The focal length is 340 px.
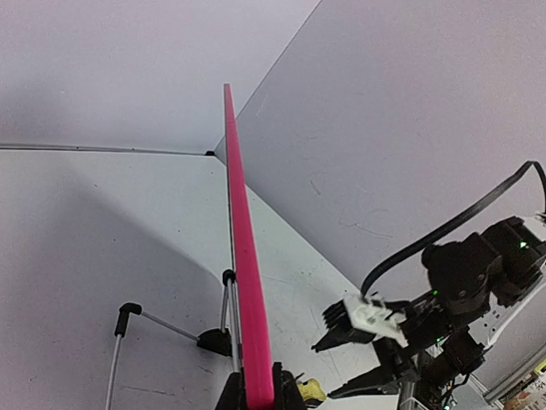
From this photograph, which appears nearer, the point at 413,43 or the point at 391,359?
the point at 391,359

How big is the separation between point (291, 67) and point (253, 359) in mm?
905

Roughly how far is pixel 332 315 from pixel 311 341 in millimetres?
258

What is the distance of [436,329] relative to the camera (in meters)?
0.311

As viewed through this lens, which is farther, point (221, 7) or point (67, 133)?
point (221, 7)

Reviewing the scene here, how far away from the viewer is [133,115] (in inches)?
25.32

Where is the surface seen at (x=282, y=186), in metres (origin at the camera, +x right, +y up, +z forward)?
(0.027, 0.051, 0.912)

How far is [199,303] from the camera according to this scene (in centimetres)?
43.6

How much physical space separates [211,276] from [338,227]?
440mm

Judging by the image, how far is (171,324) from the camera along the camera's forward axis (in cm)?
37.5

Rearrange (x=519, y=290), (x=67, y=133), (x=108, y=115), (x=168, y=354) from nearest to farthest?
(x=519, y=290)
(x=168, y=354)
(x=67, y=133)
(x=108, y=115)

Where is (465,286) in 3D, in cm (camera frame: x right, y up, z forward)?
(16.5, -6.9, 25.3)

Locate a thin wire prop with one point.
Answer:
[113,376]

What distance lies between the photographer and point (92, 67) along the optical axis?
48.6cm

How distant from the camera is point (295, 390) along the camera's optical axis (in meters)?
0.079

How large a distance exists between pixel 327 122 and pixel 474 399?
80.9cm

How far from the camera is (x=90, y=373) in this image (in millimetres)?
257

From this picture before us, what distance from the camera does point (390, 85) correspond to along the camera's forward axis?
0.766 meters
